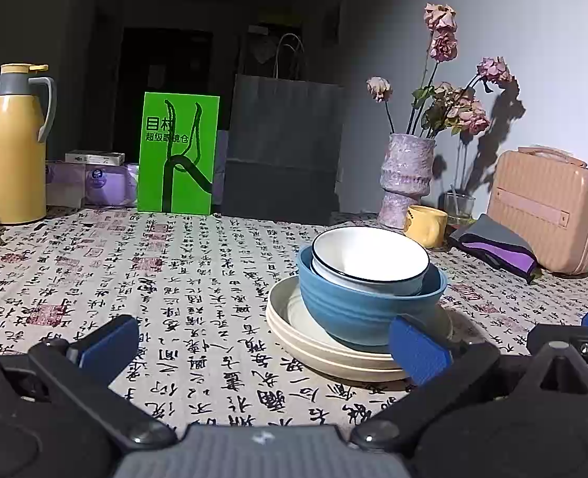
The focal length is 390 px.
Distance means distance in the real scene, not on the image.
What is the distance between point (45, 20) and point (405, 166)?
9.626ft

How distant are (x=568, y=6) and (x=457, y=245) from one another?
0.751 meters

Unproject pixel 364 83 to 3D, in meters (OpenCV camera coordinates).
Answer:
(0.417, -0.886, 2.115)

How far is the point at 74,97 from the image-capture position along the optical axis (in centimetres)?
297.0

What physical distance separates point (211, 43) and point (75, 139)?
2.266 m

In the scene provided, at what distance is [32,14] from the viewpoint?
2170 mm

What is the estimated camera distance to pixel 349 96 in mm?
2313

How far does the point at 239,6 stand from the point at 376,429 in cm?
515.5

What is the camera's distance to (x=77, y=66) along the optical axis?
2.889 meters

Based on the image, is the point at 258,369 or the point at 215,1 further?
the point at 215,1

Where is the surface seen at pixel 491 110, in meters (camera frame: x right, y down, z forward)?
(0.652, -0.407, 1.116)

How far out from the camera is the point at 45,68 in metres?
0.592

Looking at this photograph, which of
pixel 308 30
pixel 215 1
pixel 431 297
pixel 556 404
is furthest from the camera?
pixel 215 1

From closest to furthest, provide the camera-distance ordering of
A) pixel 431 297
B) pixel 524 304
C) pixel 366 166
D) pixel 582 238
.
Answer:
1. pixel 431 297
2. pixel 524 304
3. pixel 582 238
4. pixel 366 166

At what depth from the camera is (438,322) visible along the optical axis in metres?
0.405

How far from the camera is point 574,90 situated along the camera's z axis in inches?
30.67

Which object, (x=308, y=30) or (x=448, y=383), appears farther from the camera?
(x=308, y=30)

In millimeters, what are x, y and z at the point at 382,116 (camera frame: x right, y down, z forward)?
(461, -616, 1904)

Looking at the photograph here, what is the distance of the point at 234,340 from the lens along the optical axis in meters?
0.399

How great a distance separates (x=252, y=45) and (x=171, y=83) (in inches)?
70.70

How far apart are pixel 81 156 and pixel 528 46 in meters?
1.265

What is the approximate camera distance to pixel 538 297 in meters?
0.611

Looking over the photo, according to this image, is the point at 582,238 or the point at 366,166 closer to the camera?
the point at 582,238
